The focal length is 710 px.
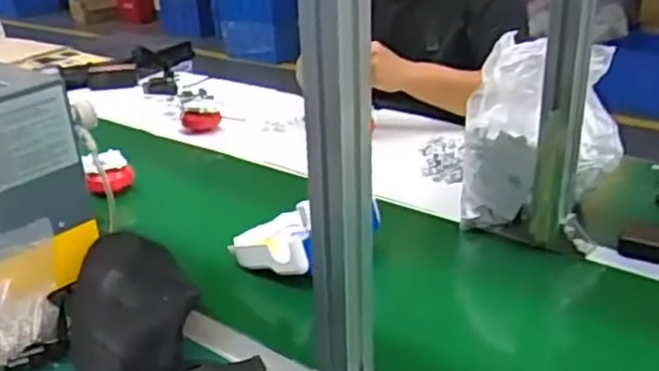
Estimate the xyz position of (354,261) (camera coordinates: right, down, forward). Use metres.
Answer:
(0.021, 0.066, 0.621)

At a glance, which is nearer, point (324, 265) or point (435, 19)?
point (324, 265)

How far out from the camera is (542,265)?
1.00 metres

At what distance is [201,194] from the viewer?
147.6 centimetres

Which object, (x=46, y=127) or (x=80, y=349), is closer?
(x=80, y=349)

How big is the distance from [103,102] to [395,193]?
75.9cm

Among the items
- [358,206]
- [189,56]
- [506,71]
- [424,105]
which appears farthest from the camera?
[189,56]

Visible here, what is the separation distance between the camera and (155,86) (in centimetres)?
167.3

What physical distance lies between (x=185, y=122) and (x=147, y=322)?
28.47 inches

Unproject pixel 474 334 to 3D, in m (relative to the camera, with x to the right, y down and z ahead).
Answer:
(0.232, 0.242, 1.177)

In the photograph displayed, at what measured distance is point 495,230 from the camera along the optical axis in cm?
102.9

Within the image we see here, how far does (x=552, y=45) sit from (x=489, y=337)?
48.5 cm

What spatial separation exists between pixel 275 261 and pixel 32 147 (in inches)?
12.95

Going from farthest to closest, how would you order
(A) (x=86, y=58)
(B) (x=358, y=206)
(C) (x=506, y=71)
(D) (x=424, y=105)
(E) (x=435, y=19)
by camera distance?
(A) (x=86, y=58)
(E) (x=435, y=19)
(D) (x=424, y=105)
(C) (x=506, y=71)
(B) (x=358, y=206)

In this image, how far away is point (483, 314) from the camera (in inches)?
45.06

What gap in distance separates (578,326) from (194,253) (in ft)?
2.46

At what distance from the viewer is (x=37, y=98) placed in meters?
0.81

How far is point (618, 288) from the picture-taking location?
3.699 feet

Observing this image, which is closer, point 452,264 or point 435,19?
point 452,264

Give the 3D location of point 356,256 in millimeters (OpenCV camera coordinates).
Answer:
(23, 61, 622)

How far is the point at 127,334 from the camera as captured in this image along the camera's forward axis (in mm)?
751

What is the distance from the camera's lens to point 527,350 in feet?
3.56

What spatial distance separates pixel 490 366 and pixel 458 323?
0.08 metres
